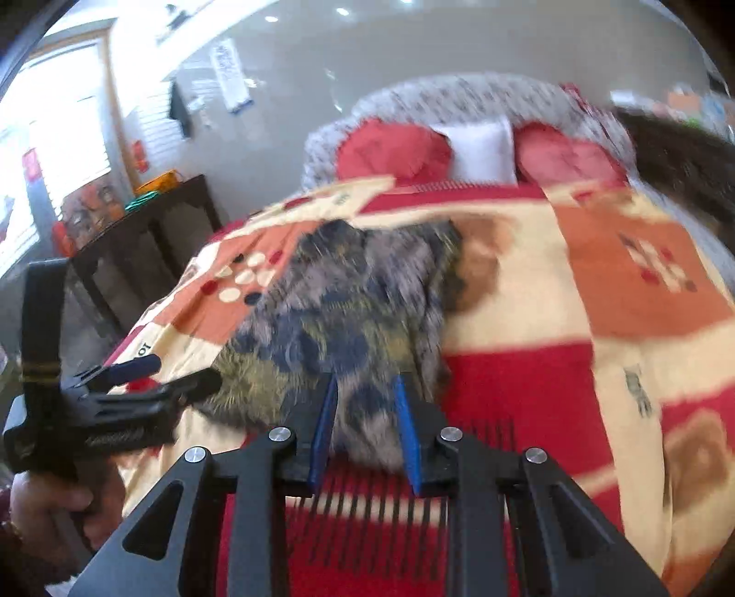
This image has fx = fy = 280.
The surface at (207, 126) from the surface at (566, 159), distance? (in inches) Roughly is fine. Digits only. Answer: 77
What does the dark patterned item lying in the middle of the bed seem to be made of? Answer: Fabric
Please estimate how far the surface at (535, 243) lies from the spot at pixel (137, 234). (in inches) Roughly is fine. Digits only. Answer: 72
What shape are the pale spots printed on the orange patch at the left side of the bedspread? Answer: Round or oval
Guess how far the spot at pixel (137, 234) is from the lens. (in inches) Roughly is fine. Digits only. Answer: 47
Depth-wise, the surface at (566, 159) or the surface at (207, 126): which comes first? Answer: surface at (566, 159)
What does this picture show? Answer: A gripper's dark jaws with blue inner pads point toward a dark patterned cloth lying on a bed with a red, cream and orange cover, with pillows at the far end and a second gripper held by a hand at the left.
